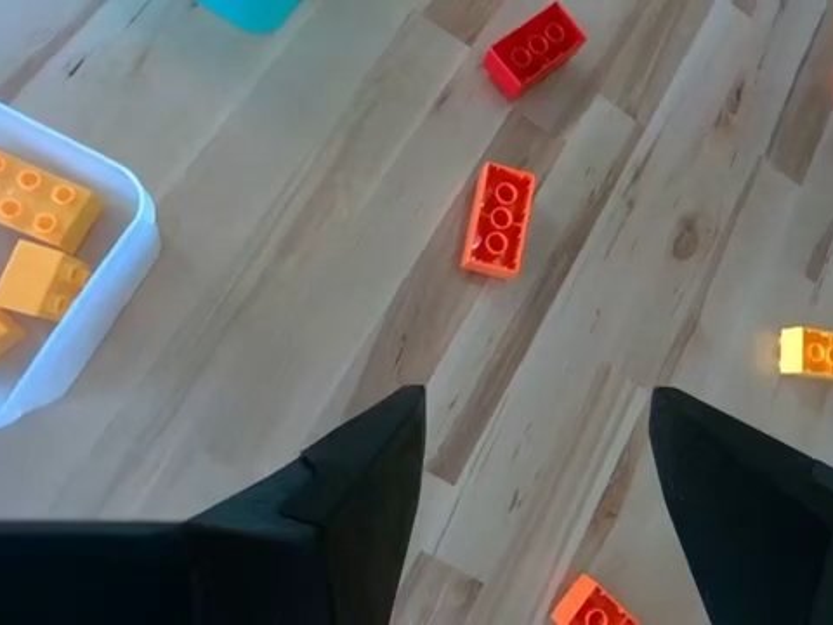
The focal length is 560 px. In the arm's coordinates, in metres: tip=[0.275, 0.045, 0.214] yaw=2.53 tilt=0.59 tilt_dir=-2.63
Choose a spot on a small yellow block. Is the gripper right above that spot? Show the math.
Small yellow block: pixel (44, 278)
Going straight down, the gripper lands at: (405, 416)
Offset right in the picture ≈ -0.174 m
Offset up in the picture ≈ 0.064 m
Picture right, in the arm's axes = (cos(yaw), sin(yaw)) = (cos(2.53), sin(2.53)) = (-0.819, 0.574)
Picture up, in the arm's axes = (-sin(yaw), cos(yaw)) = (-0.574, -0.819)
Move = offset right × picture right + offset up × picture up = -0.174 × (-0.819, 0.574) + 0.064 × (-0.574, -0.819) = (0.106, -0.152) m
Goal = tip + move = (0.275, 0.045) + (0.106, -0.152) = (0.381, -0.107) m
Length of the move = √(0.106² + (-0.152)²) = 0.185 m
Lined up (within 0.02 m)? 0.185 ≥ 0.02, so no
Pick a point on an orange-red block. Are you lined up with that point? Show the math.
Orange-red block: pixel (498, 217)
Going straight down, the gripper lands at: (405, 416)
Offset right in the picture ≈ 0.052 m
Offset up in the picture ≈ 0.121 m
Picture right, in the arm's axes = (cos(yaw), sin(yaw)) = (cos(2.53), sin(2.53)) = (-0.819, 0.574)
Picture up, in the arm's axes = (-sin(yaw), cos(yaw)) = (-0.574, -0.819)
Move = offset right × picture right + offset up × picture up = 0.052 × (-0.819, 0.574) + 0.121 × (-0.574, -0.819) = (-0.112, -0.069) m
Goal = tip + move = (0.275, 0.045) + (-0.112, -0.069) = (0.163, -0.024) m
Length of the move = √((-0.112)² + (-0.069)²) = 0.132 m
Lined up (within 0.02 m)? 0.132 ≥ 0.02, so no
